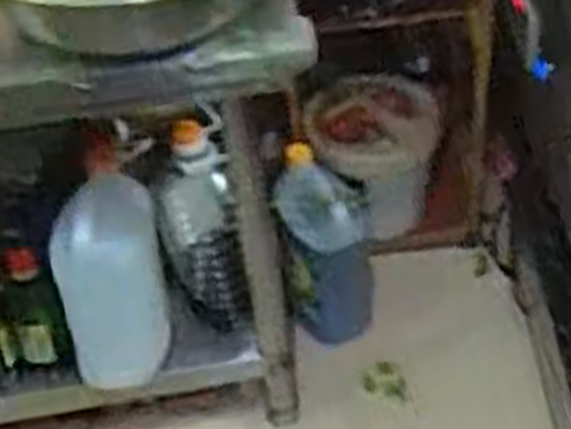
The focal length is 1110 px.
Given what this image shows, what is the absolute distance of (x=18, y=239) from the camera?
160.8 cm

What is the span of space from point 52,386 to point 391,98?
71.1 cm

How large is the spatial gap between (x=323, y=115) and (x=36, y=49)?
67.7 centimetres

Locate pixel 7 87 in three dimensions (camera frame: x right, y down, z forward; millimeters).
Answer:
(-304, -141, 1262)

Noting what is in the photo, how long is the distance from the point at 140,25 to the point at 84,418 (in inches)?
31.69

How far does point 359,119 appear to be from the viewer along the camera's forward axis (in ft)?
6.083

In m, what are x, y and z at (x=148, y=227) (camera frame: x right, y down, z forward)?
(-0.186, 0.016, 1.567)

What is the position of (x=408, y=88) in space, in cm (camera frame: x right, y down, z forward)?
(20.8, -21.3, 187.4)

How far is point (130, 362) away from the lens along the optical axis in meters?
1.639

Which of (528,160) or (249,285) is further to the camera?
(528,160)

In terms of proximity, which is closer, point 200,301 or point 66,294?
point 66,294

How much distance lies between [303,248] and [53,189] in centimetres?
40.6

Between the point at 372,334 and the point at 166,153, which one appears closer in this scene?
the point at 166,153

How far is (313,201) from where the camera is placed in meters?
1.765

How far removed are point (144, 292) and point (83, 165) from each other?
0.646 ft

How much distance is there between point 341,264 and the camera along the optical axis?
1816mm

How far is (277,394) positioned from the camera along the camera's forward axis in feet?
5.754

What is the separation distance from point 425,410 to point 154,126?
0.653 meters

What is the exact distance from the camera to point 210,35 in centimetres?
121.6

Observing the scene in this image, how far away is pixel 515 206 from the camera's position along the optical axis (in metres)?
1.952

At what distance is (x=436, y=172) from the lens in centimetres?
192.2
